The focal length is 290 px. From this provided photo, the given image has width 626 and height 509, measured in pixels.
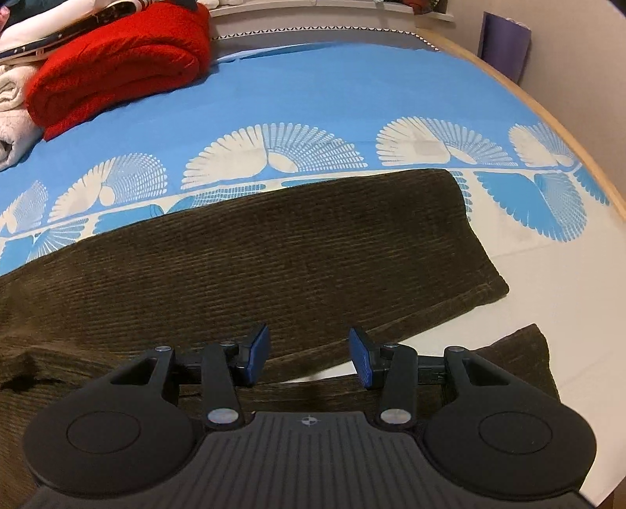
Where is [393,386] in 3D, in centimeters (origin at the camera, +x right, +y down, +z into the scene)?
(2.2, 3.2, 7.0)

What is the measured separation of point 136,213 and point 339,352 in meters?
0.35

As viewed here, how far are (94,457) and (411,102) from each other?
0.68m

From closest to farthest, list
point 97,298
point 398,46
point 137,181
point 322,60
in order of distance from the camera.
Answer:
point 97,298 → point 137,181 → point 322,60 → point 398,46

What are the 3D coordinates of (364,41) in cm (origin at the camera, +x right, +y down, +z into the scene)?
(18.7, -77.5, 80.0)

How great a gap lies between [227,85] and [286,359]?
661mm

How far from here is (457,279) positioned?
0.30 metres

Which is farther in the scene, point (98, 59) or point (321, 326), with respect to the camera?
point (98, 59)

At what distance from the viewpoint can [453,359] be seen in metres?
0.08

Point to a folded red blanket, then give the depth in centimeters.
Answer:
(117, 62), 48.3 centimeters

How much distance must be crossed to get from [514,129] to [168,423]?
74.9 centimetres

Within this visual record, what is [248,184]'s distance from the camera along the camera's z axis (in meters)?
0.40

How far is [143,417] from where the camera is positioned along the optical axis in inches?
2.02

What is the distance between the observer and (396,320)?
0.27m

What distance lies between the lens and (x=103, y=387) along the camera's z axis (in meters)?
0.06

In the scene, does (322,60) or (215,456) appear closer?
(215,456)

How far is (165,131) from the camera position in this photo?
1.656ft

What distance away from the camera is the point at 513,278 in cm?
30.5
